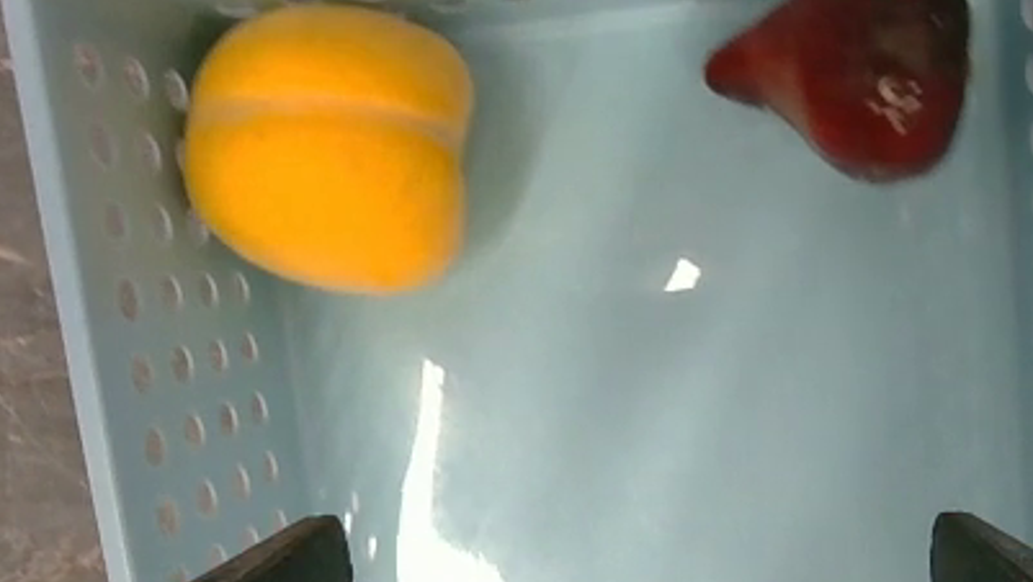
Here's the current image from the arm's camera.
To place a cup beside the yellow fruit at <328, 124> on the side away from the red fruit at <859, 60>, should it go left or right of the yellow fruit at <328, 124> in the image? Left.
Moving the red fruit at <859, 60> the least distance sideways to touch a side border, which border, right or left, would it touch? Right.
